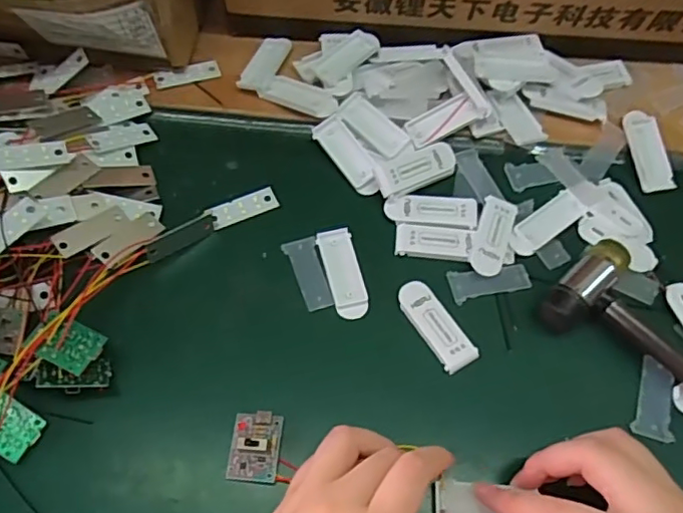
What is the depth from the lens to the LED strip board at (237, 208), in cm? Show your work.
Edge pixels: (204, 214), (272, 189)
Real size across the line of sight ≈ 4.6 cm
Size in pixels = √((272 − 204)² + (214 − 189)²) = 72 px
Focal length ≈ 580 px
Distance = focal length × real size / size in pixels = 580 × 4.6 / 72 = 37.1 cm
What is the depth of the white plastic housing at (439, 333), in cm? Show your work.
Edge pixels: (405, 283), (465, 367)
Real size across the line of sight ≈ 6.0 cm
Size in pixels = √((465 − 405)² + (367 − 283)²) = 103 px
Distance = focal length × real size / size in pixels = 580 × 6.0 / 103 = 33.8 cm
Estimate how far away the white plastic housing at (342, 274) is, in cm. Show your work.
Edge pixels: (330, 230), (357, 319)
Real size across the line of sight ≈ 5.6 cm
Size in pixels = √((357 − 330)² + (319 − 230)²) = 93 px
Distance = focal length × real size / size in pixels = 580 × 5.6 / 93 = 34.9 cm
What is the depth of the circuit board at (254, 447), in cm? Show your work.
Edge pixels: (262, 411), (251, 482)
Real size across the line of sight ≈ 3.8 cm
Size in pixels = √((262 − 251)² + (482 − 411)²) = 72 px
Distance = focal length × real size / size in pixels = 580 × 3.8 / 72 = 30.6 cm
